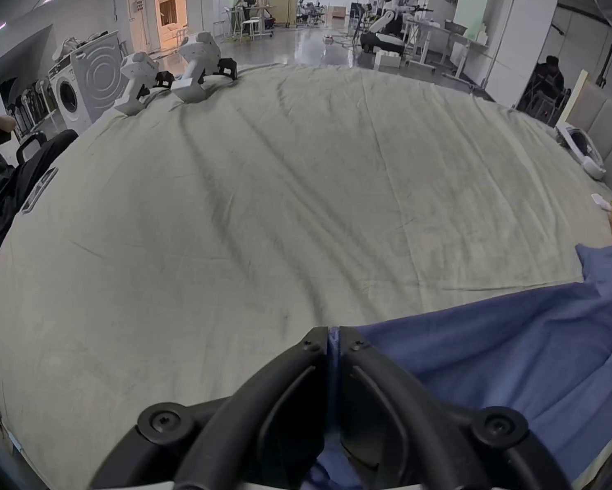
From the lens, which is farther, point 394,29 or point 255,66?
point 394,29

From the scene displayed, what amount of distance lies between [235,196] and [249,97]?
344 mm

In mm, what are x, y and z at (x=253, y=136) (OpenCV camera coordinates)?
(-92, -180, 362)

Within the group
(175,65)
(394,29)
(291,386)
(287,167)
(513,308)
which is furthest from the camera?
(175,65)

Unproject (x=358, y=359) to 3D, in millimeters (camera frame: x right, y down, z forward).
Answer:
(18, 43, 80)

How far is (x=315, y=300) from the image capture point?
0.689 ft

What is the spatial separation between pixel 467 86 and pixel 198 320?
3993 millimetres

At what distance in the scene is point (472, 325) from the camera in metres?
0.140

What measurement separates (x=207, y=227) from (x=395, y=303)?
21.7 centimetres

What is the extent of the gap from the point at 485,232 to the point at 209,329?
34.7cm

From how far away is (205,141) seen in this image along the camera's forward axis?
0.359m

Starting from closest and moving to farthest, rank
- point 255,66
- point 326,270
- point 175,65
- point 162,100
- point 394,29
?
point 326,270 → point 162,100 → point 255,66 → point 394,29 → point 175,65

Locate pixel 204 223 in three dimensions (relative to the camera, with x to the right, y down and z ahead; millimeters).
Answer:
(-119, -23, 259)

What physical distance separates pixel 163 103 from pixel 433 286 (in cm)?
74.4

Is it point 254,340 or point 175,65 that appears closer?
point 254,340

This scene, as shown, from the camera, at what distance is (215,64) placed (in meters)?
0.509

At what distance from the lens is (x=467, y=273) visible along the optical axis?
221 mm

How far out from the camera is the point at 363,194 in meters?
0.284

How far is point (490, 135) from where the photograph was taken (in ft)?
1.383

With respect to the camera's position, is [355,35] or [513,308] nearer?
[513,308]

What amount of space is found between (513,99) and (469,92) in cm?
76.5

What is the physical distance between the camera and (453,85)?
7.252 ft

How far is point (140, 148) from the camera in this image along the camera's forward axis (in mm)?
363
